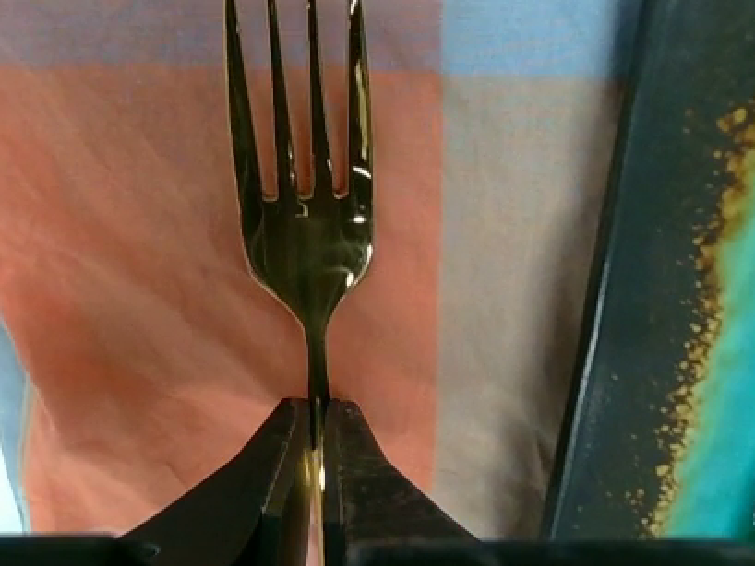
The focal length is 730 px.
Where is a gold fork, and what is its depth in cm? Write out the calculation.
Pixel: (309, 233)
Opposite edges: (248, 257), (371, 250)
Size in the image = √((371 − 248)² + (257 − 250)²) = 123 px
Actual size ≈ 2.1 cm
Distance = focal length × actual size ÷ size in the image = 730 × 2.1 ÷ 123 = 12.5 cm
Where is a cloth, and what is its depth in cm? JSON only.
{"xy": [58, 2], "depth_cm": 11.6}
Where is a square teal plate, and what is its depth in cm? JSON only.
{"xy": [752, 406], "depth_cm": 12.8}
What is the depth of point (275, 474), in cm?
10.0
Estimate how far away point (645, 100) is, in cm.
10.3
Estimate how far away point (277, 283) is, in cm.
12.7
